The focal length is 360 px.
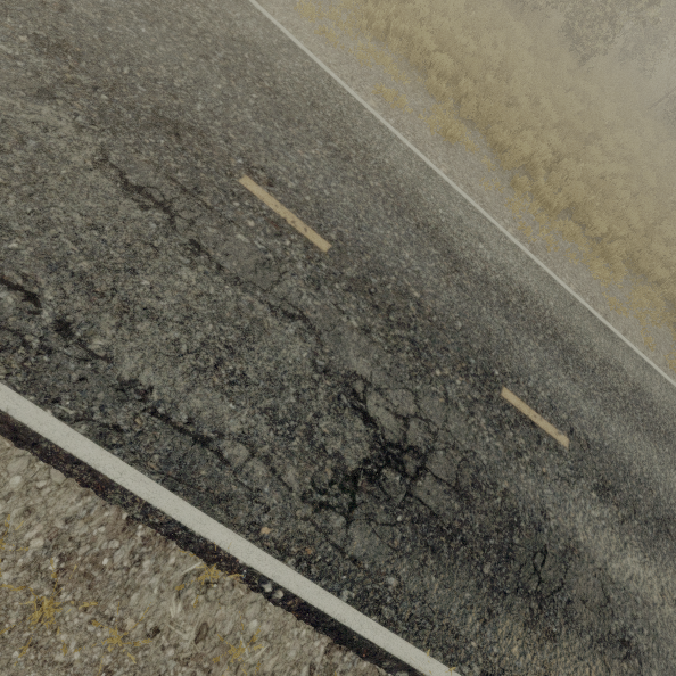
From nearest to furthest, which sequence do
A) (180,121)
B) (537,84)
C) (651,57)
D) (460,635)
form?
(460,635)
(180,121)
(537,84)
(651,57)

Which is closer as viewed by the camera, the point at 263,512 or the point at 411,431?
the point at 263,512

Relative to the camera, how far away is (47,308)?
354 centimetres

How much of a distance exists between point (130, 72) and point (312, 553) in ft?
20.9

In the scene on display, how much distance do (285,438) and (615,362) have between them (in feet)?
23.9

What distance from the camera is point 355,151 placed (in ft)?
20.8

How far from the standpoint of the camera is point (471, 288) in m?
6.33

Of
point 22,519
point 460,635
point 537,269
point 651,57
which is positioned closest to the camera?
point 22,519

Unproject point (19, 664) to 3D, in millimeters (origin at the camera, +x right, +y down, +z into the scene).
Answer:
(-2455, 2519, 2792)

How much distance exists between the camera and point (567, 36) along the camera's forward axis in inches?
537

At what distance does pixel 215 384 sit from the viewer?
3946mm

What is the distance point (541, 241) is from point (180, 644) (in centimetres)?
945

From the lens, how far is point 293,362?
439cm

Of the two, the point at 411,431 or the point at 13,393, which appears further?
the point at 411,431

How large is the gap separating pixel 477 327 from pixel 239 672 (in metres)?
5.30

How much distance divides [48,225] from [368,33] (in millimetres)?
8099

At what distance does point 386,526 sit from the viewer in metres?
4.20

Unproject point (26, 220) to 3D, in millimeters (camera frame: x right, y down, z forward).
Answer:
(-3162, -1193, 3722)

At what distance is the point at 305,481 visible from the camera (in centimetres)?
399

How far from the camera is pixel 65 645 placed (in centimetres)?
292

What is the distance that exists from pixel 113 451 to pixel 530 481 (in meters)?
5.39

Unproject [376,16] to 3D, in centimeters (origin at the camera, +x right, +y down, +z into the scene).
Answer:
(85, -718, 821)
